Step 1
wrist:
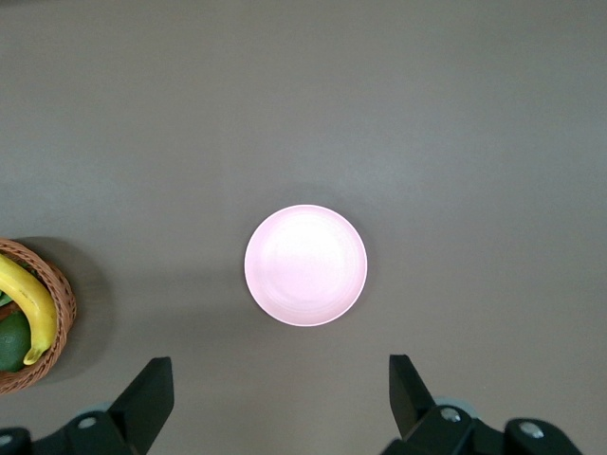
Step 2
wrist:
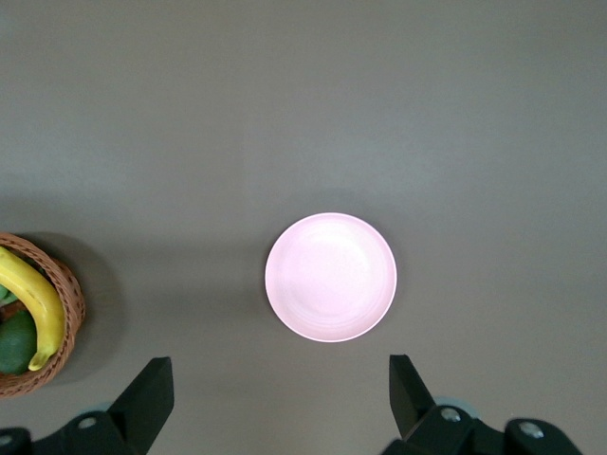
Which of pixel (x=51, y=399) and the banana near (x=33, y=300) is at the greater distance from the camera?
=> pixel (x=51, y=399)
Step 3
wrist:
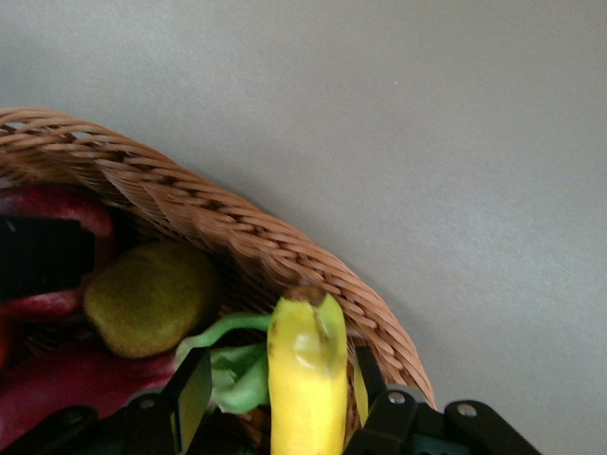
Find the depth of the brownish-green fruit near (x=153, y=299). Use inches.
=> roughly 7.2 in
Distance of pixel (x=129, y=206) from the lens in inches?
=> roughly 8.8 in
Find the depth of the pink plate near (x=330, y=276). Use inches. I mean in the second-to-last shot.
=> roughly 22.3 in
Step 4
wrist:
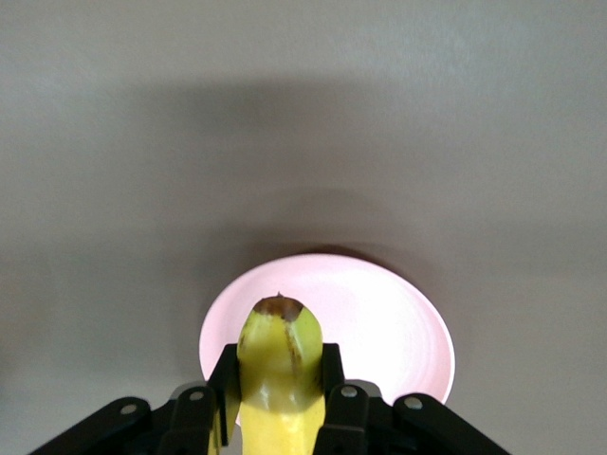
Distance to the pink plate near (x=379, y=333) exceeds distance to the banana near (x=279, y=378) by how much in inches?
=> roughly 5.8 in
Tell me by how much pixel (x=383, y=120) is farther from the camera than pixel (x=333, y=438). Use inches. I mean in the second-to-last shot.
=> roughly 2.0 in
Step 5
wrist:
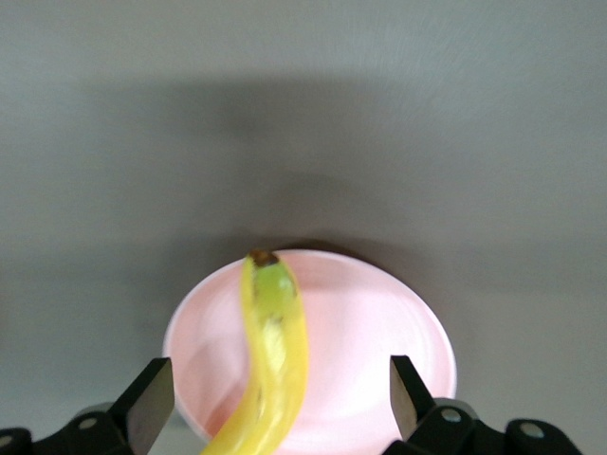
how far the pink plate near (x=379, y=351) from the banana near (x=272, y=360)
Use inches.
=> roughly 3.2 in
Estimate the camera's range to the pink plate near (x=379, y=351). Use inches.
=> roughly 9.9 in
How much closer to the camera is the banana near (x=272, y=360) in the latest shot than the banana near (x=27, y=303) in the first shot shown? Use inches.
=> 13.6 in
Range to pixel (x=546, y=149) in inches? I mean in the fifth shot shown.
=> roughly 7.9 in
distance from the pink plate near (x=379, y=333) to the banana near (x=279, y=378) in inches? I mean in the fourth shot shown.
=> roughly 6.4 in
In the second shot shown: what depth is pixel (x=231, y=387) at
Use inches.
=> roughly 23.3 in
